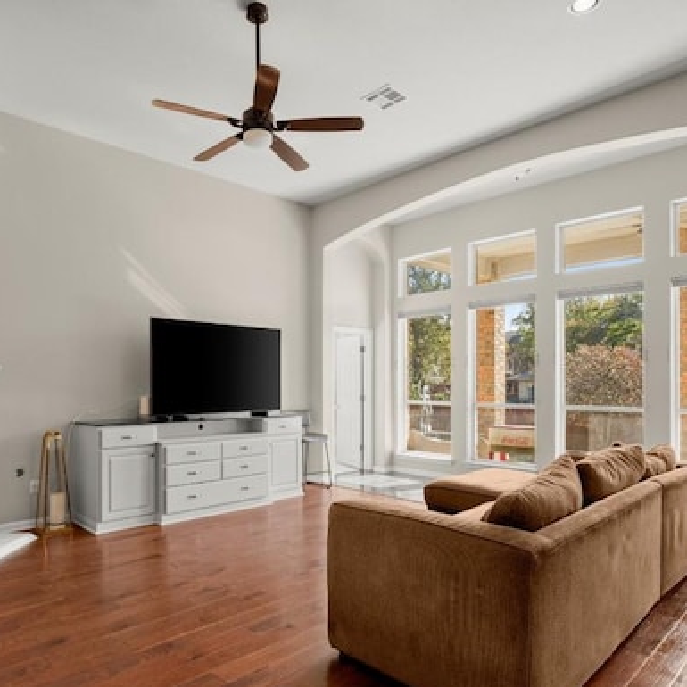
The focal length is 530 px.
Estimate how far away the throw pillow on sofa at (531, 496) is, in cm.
196.2
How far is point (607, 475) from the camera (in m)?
2.50
